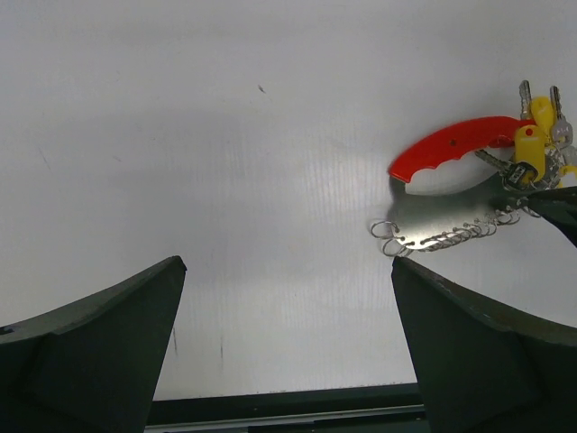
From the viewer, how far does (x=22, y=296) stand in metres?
0.29

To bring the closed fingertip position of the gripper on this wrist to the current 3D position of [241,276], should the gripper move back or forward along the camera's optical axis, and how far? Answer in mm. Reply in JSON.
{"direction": "forward", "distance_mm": 157}

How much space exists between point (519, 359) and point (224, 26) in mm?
290

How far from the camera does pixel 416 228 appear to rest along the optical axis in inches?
12.29

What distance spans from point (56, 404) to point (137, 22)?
0.28 metres

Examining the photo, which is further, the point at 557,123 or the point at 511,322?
the point at 557,123

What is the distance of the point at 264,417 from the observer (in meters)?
0.33

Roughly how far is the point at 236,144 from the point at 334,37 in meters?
0.12

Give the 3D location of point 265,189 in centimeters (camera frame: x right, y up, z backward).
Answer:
(-2.1, 2.7, -29.7)

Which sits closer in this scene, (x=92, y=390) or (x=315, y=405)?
(x=92, y=390)

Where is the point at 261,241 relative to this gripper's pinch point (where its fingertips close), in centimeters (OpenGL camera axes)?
(-2.3, 0.1, -15.4)

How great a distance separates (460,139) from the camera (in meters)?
0.29

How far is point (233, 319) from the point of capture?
0.31 meters

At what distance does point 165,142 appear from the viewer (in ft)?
0.93

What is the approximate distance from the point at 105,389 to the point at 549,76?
1.259 feet

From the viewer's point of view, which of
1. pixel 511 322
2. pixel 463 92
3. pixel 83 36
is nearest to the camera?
pixel 511 322

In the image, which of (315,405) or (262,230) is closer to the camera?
(262,230)

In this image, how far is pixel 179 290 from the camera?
0.15 meters

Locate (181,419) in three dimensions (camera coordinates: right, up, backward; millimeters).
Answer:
(-101, -182, -324)

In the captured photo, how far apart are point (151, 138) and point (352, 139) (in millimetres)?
165

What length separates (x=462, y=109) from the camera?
0.30m

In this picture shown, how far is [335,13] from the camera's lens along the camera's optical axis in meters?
0.28

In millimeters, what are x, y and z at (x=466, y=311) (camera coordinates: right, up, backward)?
(44, -22, -88)

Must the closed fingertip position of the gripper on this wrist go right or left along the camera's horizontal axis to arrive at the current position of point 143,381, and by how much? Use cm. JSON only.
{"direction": "left", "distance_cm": 4.4}

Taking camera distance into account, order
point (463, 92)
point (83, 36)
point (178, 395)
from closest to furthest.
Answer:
point (83, 36) → point (463, 92) → point (178, 395)

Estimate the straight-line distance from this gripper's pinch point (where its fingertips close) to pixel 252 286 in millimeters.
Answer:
167

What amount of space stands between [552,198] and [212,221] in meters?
0.26
